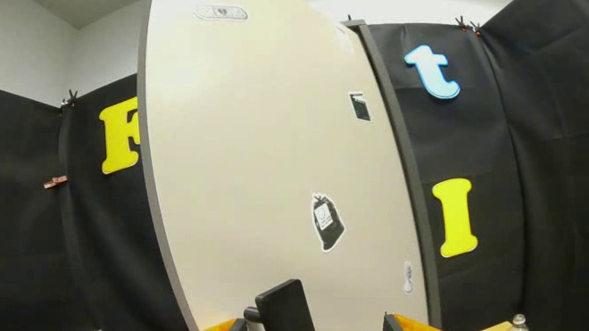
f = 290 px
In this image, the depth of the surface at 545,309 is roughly 659 mm.
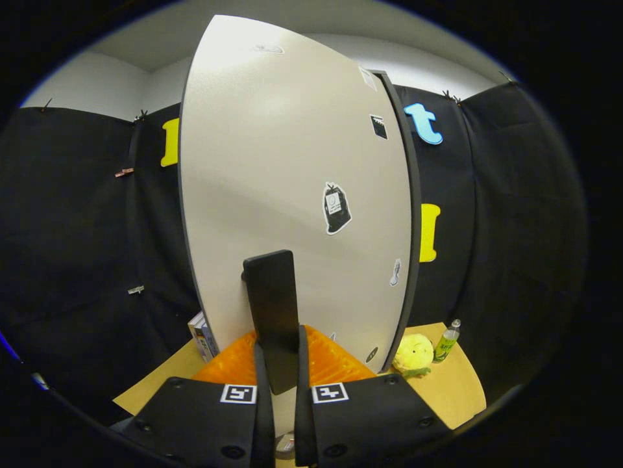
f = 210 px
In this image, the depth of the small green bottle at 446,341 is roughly 494 mm.
